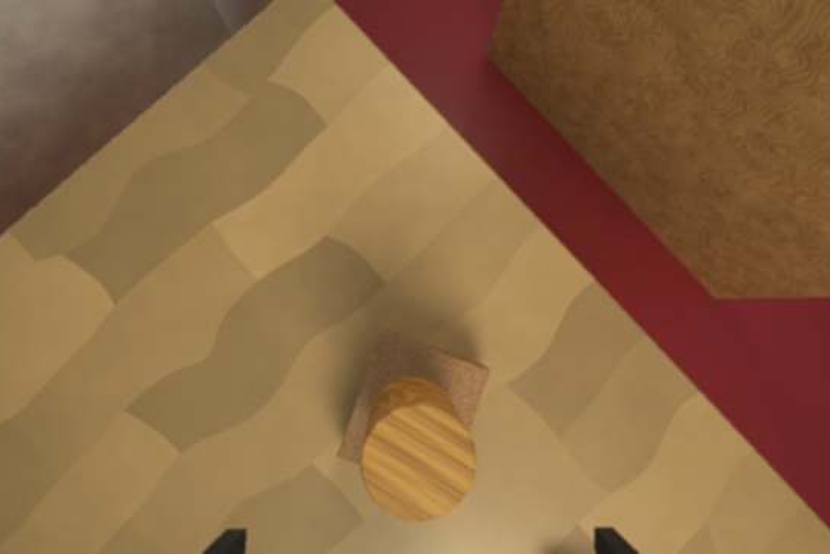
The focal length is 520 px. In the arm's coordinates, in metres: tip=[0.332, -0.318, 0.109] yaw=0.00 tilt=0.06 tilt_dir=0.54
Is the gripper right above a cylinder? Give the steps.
Cylinder: at (417, 451)
Spot straight below the gripper: (409, 441)
Offset right in the picture: about 0.004 m
Offset up in the picture: about -0.005 m
Picture right, in the arm's axes = (cos(yaw), sin(yaw)) = (cos(0.00), sin(0.00)) = (1.000, 0.000)
Picture up, in the arm's axes = (-sin(yaw), cos(yaw)) = (0.000, 1.000)
Move = offset right * picture right + offset up * picture up = 0.004 * (1.000, 0.000) + (-0.005) * (0.000, 1.000) = (0.004, -0.005) m
Goal = tip + move = (0.332, -0.318) + (0.004, -0.005) = (0.336, -0.323) m
Length of the move = sqrt(0.004^2 + (-0.005)^2) = 0.006 m
Lined up (within 0.02 m)? 0.006 < 0.02, so yes
